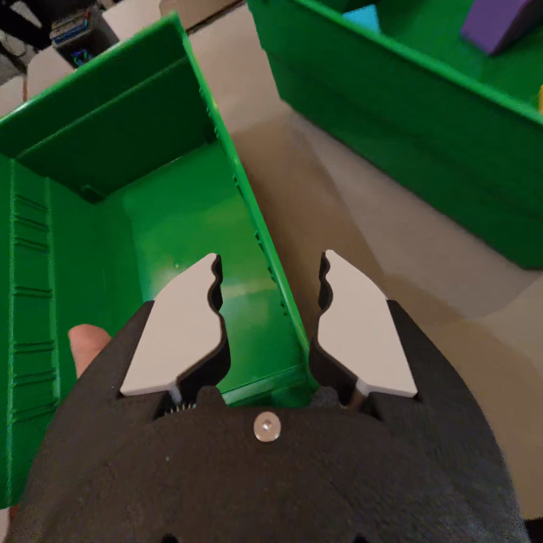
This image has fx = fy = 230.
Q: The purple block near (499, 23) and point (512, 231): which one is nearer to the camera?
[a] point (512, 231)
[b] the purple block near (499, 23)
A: [a] point (512, 231)
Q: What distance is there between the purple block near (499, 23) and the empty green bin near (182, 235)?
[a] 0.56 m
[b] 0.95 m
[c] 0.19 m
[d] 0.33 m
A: [d] 0.33 m
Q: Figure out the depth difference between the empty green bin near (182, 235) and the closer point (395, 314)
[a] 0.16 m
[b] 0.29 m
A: [a] 0.16 m
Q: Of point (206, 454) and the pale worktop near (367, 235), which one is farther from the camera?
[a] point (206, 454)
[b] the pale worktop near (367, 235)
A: [b] the pale worktop near (367, 235)
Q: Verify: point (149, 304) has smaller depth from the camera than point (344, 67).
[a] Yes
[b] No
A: [a] Yes
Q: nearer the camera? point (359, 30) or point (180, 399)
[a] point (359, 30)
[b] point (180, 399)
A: [b] point (180, 399)
